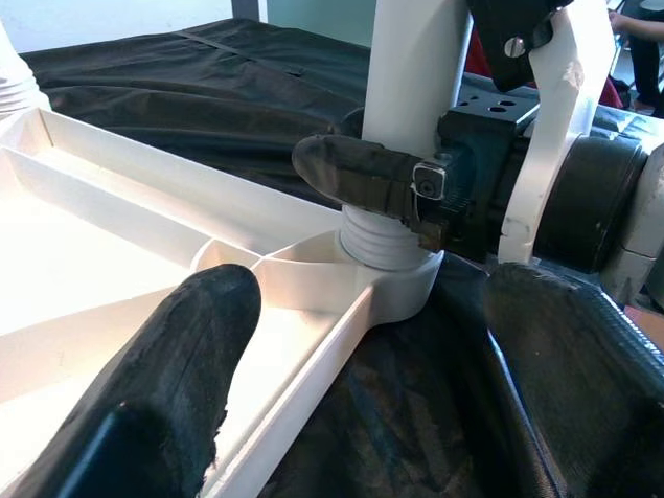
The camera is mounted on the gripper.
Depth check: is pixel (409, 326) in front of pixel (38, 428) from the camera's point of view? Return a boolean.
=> false
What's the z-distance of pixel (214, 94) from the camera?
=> 0.408 metres
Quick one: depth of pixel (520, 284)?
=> 0.086 metres
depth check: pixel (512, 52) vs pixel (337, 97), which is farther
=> pixel (337, 97)
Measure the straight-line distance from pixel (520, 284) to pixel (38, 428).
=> 0.163 metres
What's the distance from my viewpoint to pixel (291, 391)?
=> 0.140 metres
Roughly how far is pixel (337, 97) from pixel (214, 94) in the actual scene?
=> 0.117 metres
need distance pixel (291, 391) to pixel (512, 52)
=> 0.127 metres
